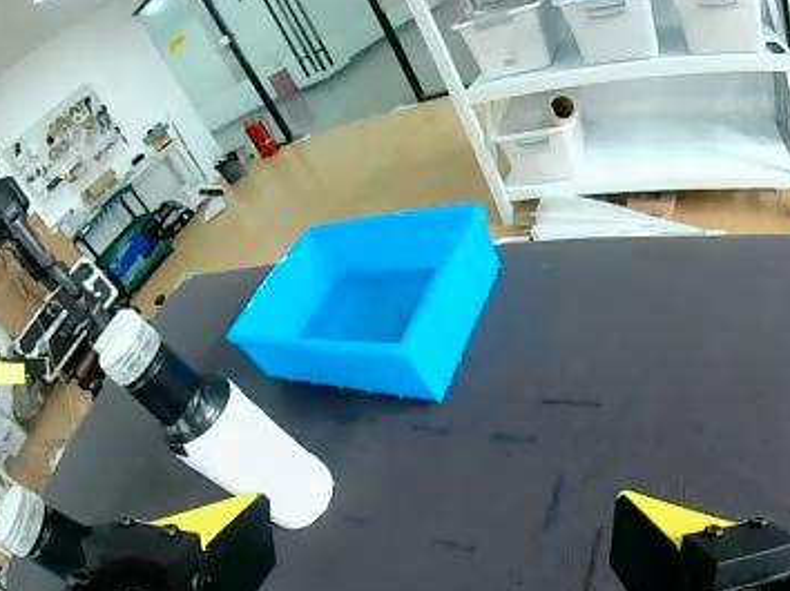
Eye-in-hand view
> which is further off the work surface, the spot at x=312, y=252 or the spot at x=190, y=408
The spot at x=190, y=408 is higher.
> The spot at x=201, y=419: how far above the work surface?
Its height is 13.2 centimetres.
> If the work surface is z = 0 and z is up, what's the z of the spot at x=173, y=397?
It's 15.4 centimetres up.
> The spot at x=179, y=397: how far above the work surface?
It's 15.1 centimetres up.
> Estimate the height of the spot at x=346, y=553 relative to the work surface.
Its height is 0.0 centimetres.
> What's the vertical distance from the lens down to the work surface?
The camera is at 28.1 centimetres.
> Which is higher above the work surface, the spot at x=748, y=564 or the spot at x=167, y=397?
The spot at x=748, y=564 is higher.
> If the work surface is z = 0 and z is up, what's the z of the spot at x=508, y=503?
Its height is 0.0 centimetres.
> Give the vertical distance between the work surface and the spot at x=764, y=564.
Its height is 19.5 centimetres.
